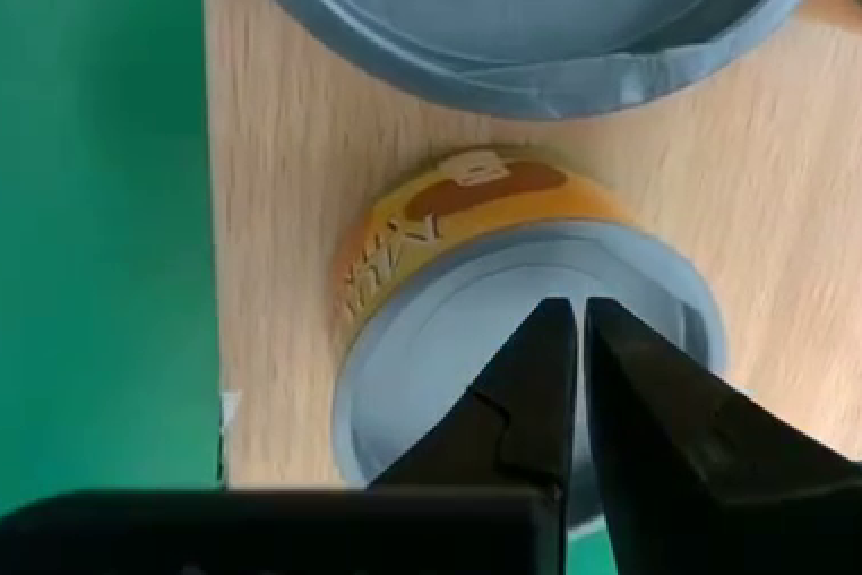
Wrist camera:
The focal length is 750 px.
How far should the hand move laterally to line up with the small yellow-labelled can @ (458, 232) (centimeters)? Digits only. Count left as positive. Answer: +2
